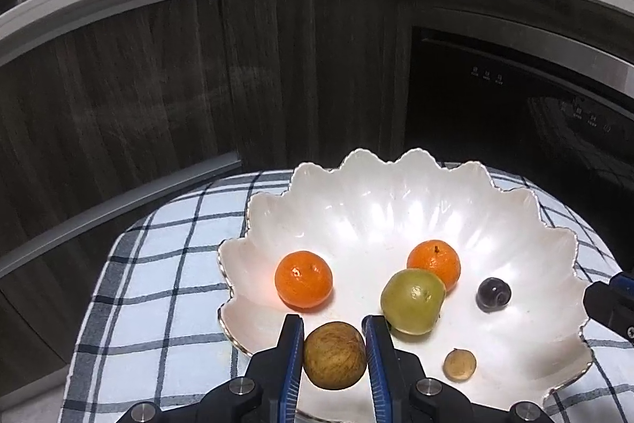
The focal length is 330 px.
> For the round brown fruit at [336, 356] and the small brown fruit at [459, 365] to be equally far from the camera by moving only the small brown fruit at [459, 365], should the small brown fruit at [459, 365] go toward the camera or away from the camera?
Toward the camera
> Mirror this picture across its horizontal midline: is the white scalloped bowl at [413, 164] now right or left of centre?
Right
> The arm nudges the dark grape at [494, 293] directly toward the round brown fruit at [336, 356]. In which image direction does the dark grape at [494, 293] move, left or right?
Left
